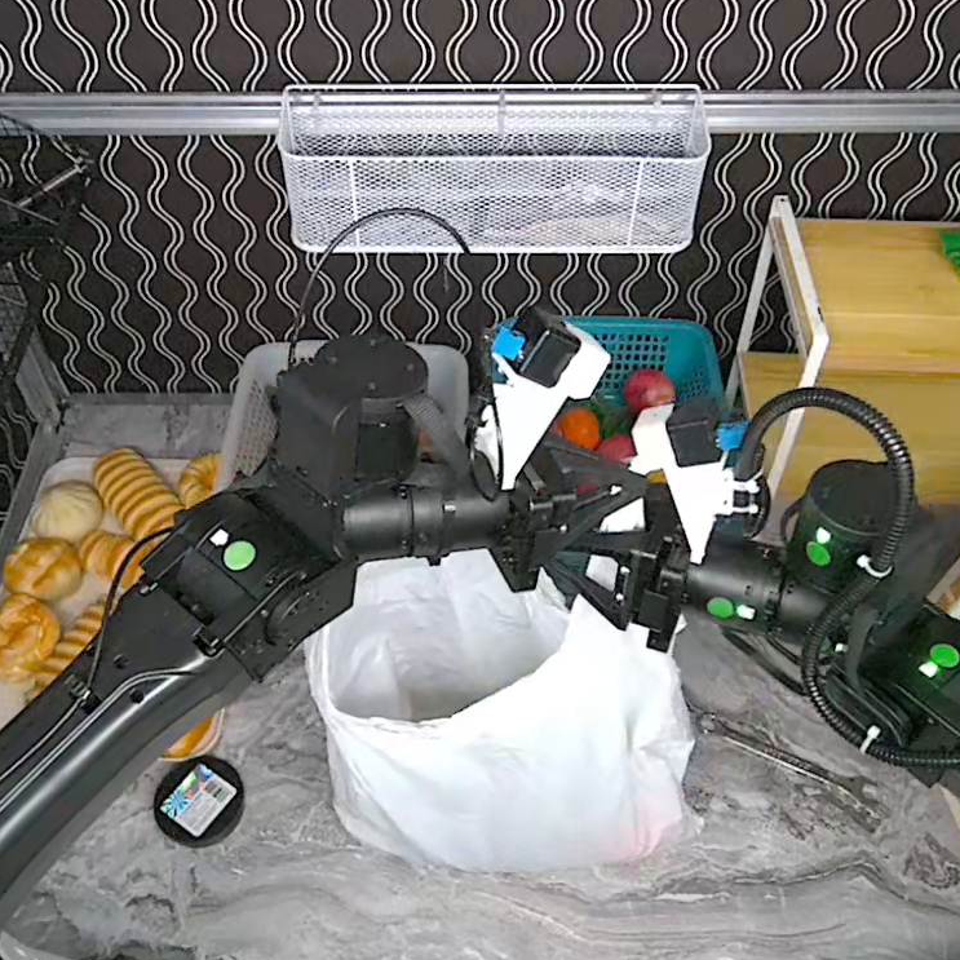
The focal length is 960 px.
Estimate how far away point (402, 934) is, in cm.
83.4
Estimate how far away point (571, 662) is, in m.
0.67
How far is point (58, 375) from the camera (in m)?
1.24
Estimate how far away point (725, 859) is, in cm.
87.2
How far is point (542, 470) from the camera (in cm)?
53.0
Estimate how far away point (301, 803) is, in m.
0.91
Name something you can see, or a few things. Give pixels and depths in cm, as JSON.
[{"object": "round bread bun", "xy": [23, 635], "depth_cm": 96.4}]
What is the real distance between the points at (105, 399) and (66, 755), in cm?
89.9
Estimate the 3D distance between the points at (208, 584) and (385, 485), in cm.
10.0
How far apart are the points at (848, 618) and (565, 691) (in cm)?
21.2
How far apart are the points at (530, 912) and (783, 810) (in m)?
0.26
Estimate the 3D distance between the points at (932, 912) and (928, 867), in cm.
4.1
